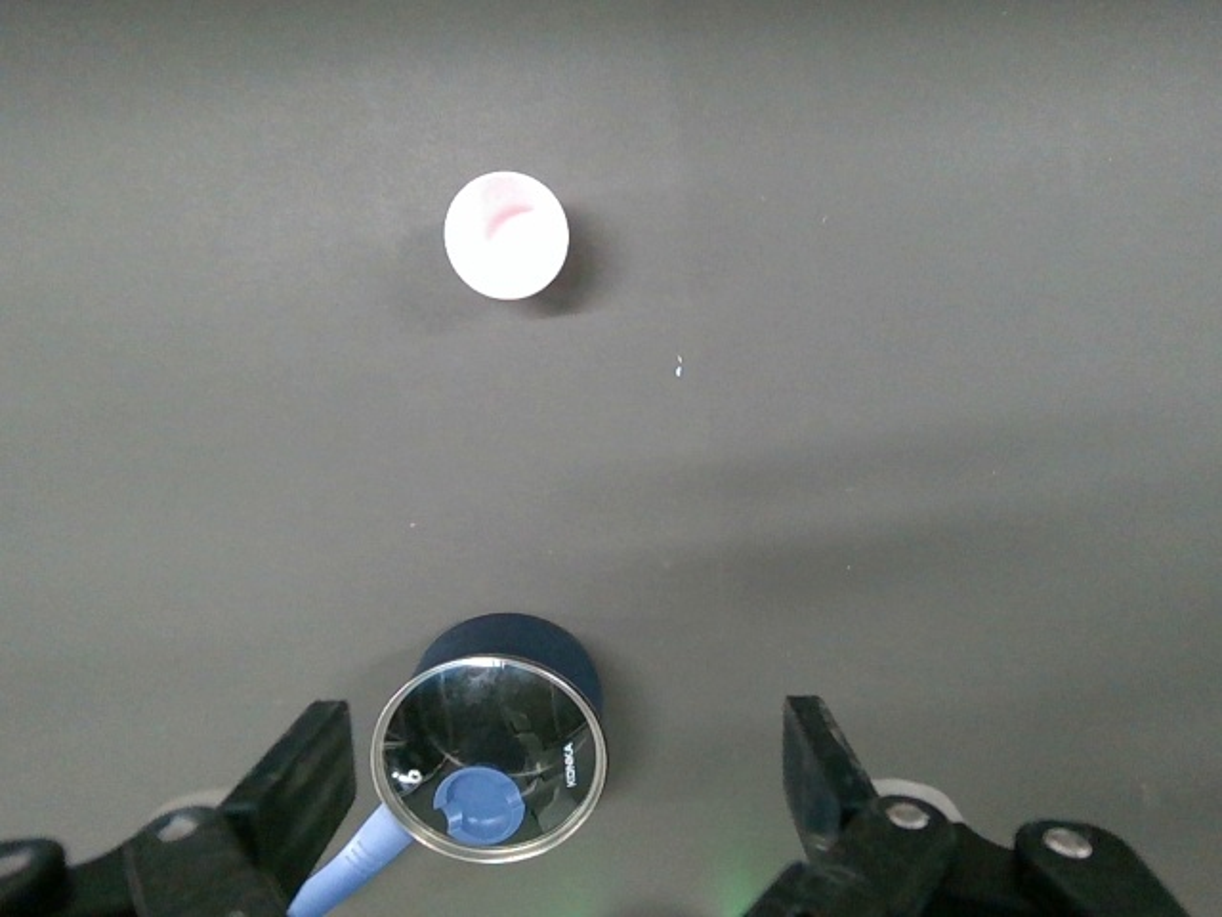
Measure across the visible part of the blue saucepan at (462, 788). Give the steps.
Actual size ≈ 16.0 cm
Opposite edges: (373, 746), (566, 838)
Apparent size = √((566 − 373)² + (838 − 746)²) = 214 px
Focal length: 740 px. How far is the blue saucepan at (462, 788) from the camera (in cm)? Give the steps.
Depth = focal length × actual size ÷ apparent size = 740 × 16.0 ÷ 214 = 55.3 cm
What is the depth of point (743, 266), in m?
0.538
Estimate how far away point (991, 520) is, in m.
0.587
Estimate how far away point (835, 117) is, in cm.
51.4
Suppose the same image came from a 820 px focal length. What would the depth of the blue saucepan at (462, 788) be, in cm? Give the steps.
Depth = focal length × actual size ÷ apparent size = 820 × 16.0 ÷ 214 = 61.3 cm
